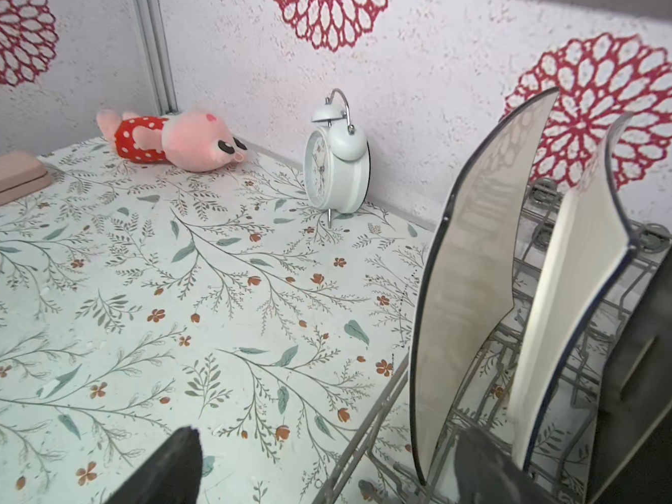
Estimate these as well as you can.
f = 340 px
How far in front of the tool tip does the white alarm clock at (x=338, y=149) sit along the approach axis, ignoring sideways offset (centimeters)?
About 35.1 centimeters along the axis.

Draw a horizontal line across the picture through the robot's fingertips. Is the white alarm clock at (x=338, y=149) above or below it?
The white alarm clock at (x=338, y=149) appears above the robot's fingertips in the picture.

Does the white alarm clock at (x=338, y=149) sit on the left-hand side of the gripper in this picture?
no

